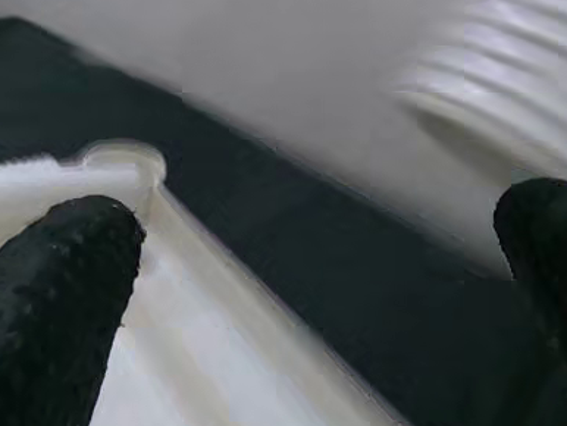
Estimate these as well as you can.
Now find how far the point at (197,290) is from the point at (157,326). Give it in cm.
4cm
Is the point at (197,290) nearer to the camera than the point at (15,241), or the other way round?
The point at (15,241)
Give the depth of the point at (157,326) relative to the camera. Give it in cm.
32cm
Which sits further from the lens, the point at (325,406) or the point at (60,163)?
The point at (60,163)
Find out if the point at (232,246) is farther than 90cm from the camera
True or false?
False
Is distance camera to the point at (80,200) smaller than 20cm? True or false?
True
